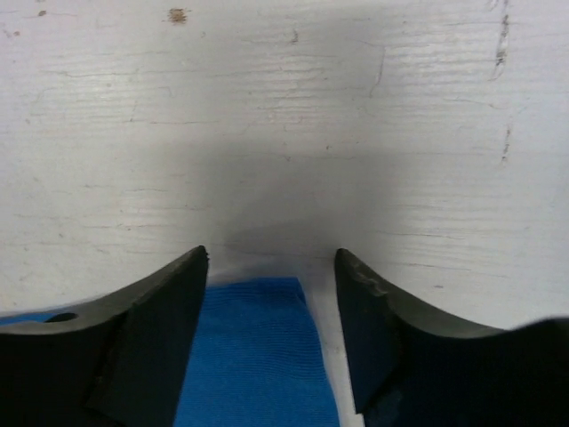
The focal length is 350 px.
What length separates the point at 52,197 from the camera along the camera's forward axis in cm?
16.4

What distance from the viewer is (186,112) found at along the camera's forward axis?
13.8cm

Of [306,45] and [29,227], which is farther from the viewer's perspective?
[29,227]

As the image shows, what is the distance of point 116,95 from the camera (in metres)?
0.141

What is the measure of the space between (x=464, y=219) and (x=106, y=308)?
12.6cm

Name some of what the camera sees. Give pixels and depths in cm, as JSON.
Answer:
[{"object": "cloth", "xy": [253, 347], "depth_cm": 17.7}]

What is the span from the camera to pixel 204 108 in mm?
136

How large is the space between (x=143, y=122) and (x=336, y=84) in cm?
7.9

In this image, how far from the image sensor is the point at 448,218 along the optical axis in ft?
0.447

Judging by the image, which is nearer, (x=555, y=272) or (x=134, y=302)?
(x=134, y=302)

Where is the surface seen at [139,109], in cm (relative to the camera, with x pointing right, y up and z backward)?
(-5.9, 4.4, -14.1)

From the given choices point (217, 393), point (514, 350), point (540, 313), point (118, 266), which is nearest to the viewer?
point (514, 350)

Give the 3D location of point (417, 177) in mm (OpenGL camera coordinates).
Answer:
(51, 16, -132)

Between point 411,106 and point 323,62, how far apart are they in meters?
0.035

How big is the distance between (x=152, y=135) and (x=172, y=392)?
0.098m

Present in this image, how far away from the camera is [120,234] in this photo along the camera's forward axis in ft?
0.542

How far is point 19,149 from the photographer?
0.157 m

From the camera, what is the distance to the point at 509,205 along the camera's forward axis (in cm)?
13.0
